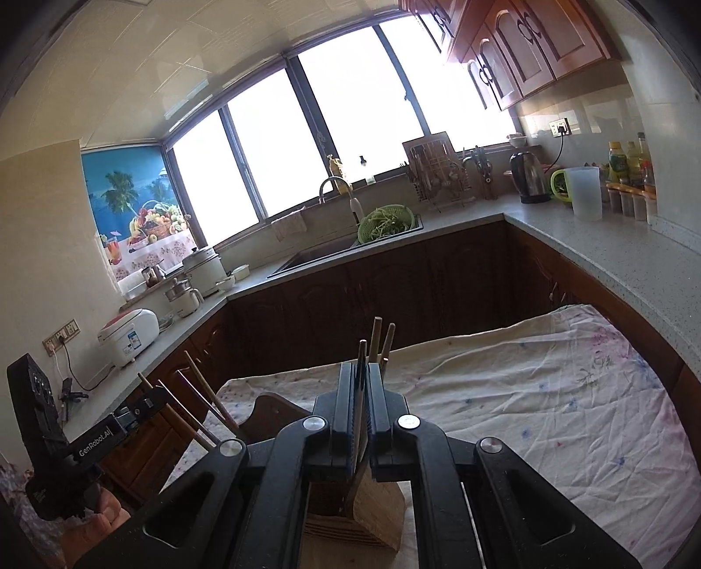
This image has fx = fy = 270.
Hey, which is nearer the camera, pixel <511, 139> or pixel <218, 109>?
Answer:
pixel <511, 139>
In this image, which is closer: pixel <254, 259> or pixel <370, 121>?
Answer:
pixel <370, 121>
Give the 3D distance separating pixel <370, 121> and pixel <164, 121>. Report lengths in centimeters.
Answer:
173
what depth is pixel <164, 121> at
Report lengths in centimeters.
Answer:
144
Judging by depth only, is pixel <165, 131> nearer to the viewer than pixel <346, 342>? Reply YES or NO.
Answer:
NO.
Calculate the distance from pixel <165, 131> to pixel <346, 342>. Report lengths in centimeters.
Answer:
239
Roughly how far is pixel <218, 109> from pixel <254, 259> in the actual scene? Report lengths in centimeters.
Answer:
132
